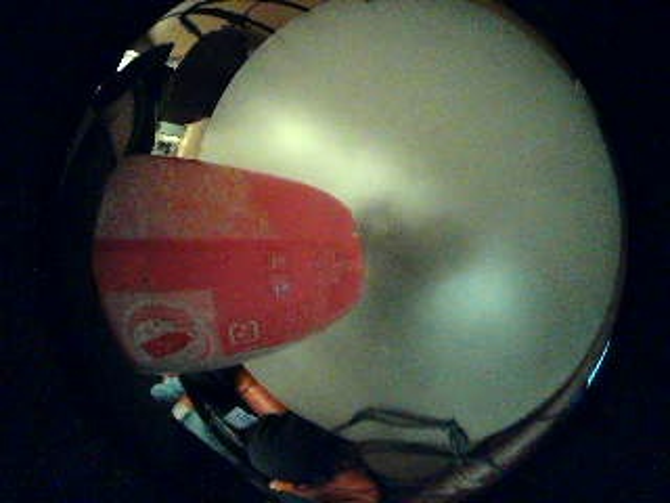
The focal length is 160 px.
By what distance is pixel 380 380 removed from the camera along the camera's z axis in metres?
0.11

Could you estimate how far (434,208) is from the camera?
9.3 cm
